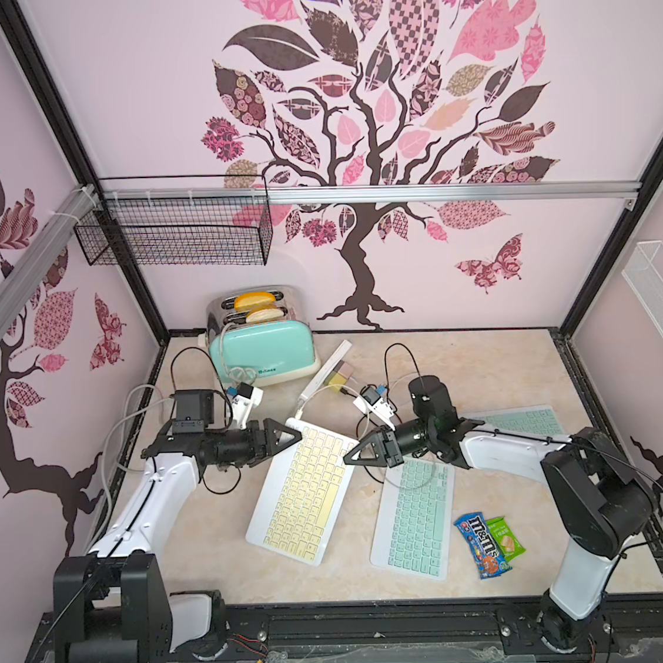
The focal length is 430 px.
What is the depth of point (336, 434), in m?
0.796
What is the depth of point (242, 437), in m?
0.734
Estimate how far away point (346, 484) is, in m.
0.789
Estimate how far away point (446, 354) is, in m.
1.192
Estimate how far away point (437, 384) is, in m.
0.744
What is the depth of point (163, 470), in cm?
55.8
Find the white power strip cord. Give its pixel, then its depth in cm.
(126, 419), 105.8 cm
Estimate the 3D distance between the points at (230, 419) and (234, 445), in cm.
4.6
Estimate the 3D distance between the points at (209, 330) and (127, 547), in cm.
66.1
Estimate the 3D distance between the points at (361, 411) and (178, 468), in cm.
33.2
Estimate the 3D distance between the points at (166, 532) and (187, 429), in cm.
19.2
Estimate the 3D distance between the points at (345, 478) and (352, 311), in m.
0.575
